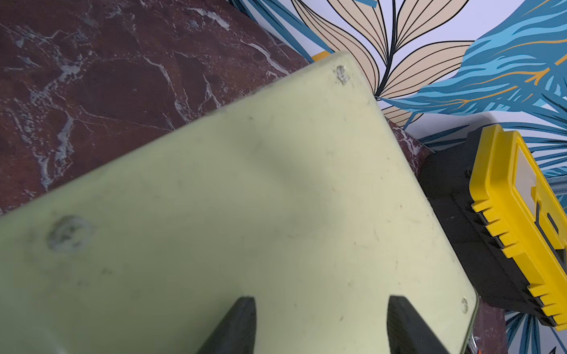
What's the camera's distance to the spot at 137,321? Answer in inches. ~3.5 inches
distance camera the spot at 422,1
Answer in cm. ~32.6 centimeters
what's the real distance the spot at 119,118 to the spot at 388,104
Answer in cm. ~44.9 centimeters
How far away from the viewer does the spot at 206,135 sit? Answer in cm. ~10.5 centimeters
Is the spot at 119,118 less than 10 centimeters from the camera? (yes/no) no
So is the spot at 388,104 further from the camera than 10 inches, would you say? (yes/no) yes
